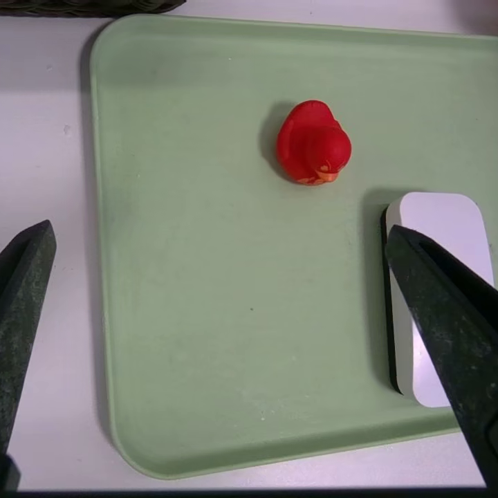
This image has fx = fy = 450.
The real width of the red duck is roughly 4 cm.
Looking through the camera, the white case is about 27 cm away.
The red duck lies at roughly 25 cm from the camera.
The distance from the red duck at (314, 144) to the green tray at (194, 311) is 12 cm.
